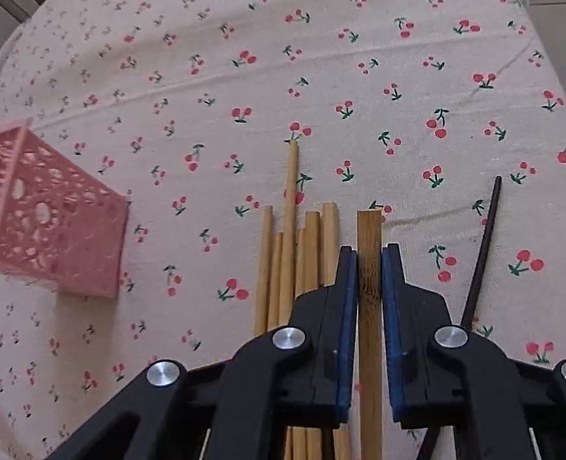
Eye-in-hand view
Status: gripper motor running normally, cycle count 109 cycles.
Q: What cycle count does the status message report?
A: The reported cycle count is 109 cycles.
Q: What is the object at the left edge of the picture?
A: A pink plastic basket
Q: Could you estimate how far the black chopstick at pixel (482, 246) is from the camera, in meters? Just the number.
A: 0.177
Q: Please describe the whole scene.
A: A black two-fingered gripper holds a light brown wooden stick above a white cloth printed with small red cherries and green leaves. Several other wooden sticks lie side by side on the cloth, with a dark stick to the right. A pink perforated plastic container stands on the left.
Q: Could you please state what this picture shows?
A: The picture shows a black gripper holding a wooden stick over a cherry-patterned cloth on which other sticks and a pink container rest.
